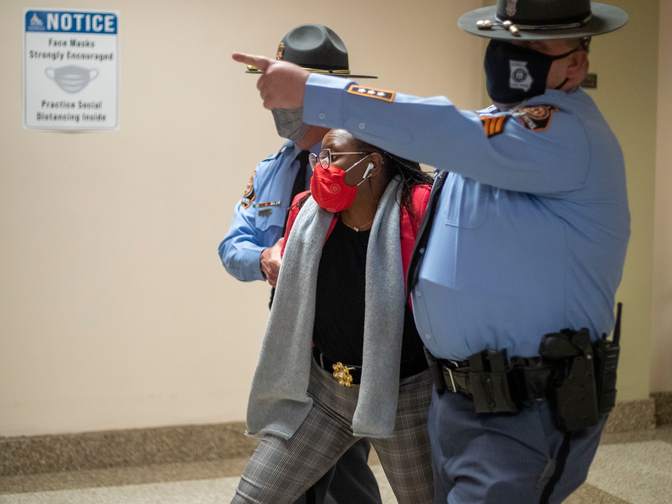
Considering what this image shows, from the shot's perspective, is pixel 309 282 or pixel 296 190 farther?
pixel 296 190

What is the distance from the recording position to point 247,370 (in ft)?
12.6

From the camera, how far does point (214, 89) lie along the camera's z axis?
3683mm

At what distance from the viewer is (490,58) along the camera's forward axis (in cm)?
160

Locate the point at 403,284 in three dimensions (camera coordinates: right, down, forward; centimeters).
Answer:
(17, 8, 186)

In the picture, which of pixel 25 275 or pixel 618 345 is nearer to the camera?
pixel 618 345

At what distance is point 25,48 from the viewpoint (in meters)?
3.52

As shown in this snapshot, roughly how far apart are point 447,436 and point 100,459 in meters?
2.59

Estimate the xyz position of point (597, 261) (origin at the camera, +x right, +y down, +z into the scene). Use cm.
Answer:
(56, 2, 153)

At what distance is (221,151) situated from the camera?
12.2 ft

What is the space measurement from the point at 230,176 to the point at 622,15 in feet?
8.06

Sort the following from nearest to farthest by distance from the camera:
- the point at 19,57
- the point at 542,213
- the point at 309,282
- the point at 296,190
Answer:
the point at 542,213 < the point at 309,282 < the point at 296,190 < the point at 19,57

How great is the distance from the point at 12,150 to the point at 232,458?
191cm

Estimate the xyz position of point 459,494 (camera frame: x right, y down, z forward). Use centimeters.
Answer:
(27, 52, 156)

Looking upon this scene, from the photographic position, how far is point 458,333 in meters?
1.56

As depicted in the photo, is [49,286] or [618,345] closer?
[618,345]

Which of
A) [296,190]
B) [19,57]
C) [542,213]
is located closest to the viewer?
[542,213]

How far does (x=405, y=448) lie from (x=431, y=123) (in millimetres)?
947

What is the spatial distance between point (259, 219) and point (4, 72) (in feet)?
5.92

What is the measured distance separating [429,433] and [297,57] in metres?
1.31

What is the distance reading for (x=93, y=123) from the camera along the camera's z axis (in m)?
3.60

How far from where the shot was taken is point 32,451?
362 centimetres

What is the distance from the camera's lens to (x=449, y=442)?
1624 millimetres
